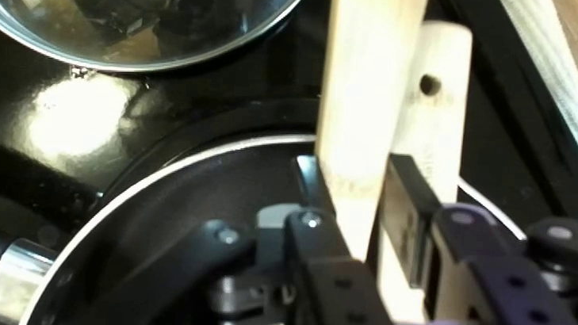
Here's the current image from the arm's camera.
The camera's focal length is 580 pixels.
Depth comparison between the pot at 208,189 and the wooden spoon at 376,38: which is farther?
pot

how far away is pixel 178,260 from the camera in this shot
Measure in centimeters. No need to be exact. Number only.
11

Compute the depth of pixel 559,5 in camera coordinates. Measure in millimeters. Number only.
1247

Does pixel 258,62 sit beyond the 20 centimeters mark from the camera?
Yes.

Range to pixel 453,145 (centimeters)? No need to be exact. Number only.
19

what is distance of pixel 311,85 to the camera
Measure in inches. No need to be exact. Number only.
12

